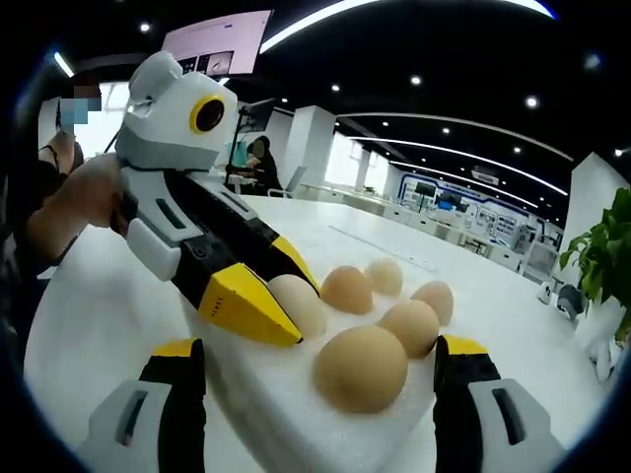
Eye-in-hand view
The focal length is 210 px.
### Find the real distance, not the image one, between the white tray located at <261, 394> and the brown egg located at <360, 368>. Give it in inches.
Around 1.7 in.

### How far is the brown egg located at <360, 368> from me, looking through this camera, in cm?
Roughly 6.9 cm from the viewpoint.

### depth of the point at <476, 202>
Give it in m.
Its depth is about 5.252 m.

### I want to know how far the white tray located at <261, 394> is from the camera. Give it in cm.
That's 7.1 cm.

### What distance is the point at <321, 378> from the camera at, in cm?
7.5 cm, roughly.

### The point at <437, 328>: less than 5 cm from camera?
no

